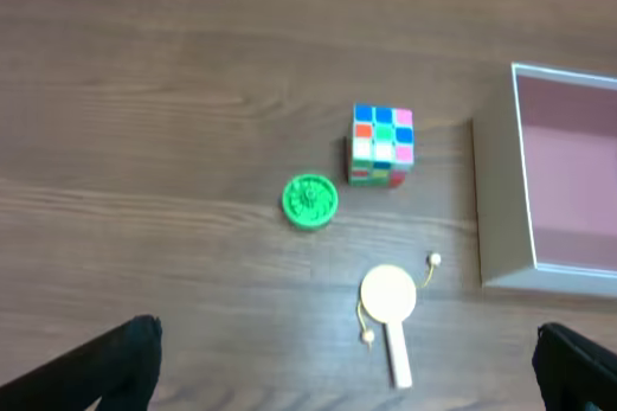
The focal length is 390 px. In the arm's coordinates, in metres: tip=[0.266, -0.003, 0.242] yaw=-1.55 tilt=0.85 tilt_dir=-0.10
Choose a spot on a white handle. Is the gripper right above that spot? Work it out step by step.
White handle: pixel (393, 329)
Spot straight below the gripper: (307, 348)
Offset right in the picture ≈ 0.073 m
Offset up in the picture ≈ 0.015 m
Picture right, in the arm's axes = (cos(yaw), sin(yaw)) = (cos(-1.55), sin(-1.55)) = (0.021, -1.000)
Picture up, in the arm's axes = (-sin(yaw), cos(yaw)) = (1.000, 0.021)
Move = offset right × picture right + offset up × picture up = 0.073 × (0.021, -1.000) + 0.015 × (1.000, 0.021) = (0.017, -0.073) m
Goal = tip + move = (0.266, -0.003) + (0.017, -0.073) = (0.283, -0.076) m
Length of the move = √(0.017² + (-0.073)²) = 0.075 m
Lined up (within 0.02 m)? 0.075 ≥ 0.02, so no
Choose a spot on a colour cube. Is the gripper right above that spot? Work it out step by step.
Colour cube: pixel (380, 143)
Spot straight below the gripper: (307, 348)
Offset right in the picture ≈ 0.056 m
Offset up in the picture ≈ 0.172 m
Picture right, in the arm's axes = (cos(yaw), sin(yaw)) = (cos(-1.55), sin(-1.55)) = (0.021, -1.000)
Picture up, in the arm's axes = (-sin(yaw), cos(yaw)) = (1.000, 0.021)
Move = offset right × picture right + offset up × picture up = 0.056 × (0.021, -1.000) + 0.172 × (1.000, 0.021) = (0.173, -0.052) m
Goal = tip + move = (0.266, -0.003) + (0.173, -0.052) = (0.439, -0.055) m
Length of the move = √(0.173² + (-0.052)²) = 0.181 m
Lined up (within 0.02 m)? 0.181 ≥ 0.02, so no
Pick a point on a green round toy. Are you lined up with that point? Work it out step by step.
Green round toy: pixel (309, 193)
Spot straight below the gripper: (307, 348)
Offset right in the picture ≈ -0.005 m
Offset up in the picture ≈ 0.133 m
Picture right, in the arm's axes = (cos(yaw), sin(yaw)) = (cos(-1.55), sin(-1.55)) = (0.021, -1.000)
Picture up, in the arm's axes = (-sin(yaw), cos(yaw)) = (1.000, 0.021)
Move = offset right × picture right + offset up × picture up = -0.005 × (0.021, -1.000) + 0.133 × (1.000, 0.021) = (0.133, 0.008) m
Goal = tip + move = (0.266, -0.003) + (0.133, 0.008) = (0.399, 0.005) m
Length of the move = √(0.133² + 0.008²) = 0.133 m
Lined up (within 0.02 m)? 0.133 ≥ 0.02, so no
